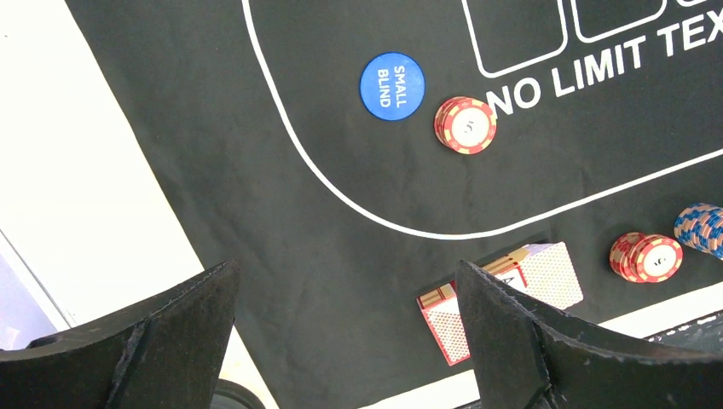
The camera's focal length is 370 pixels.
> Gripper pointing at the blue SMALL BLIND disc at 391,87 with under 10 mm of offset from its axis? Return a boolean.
false
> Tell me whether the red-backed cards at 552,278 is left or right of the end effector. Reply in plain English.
I'm going with right.
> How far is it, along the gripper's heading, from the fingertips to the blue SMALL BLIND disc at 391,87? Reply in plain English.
Looks like 167 mm.
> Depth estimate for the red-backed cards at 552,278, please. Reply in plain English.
Roughly 311 mm.
